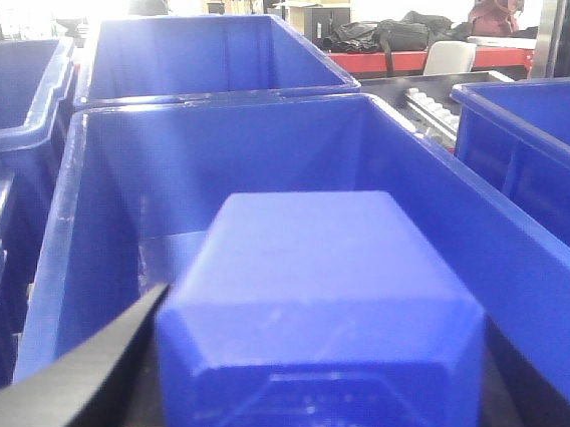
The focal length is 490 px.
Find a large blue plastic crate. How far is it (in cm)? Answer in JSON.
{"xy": [156, 59], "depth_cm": 93.9}
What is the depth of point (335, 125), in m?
0.61
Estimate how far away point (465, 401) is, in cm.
6.7
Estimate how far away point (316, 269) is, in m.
0.08
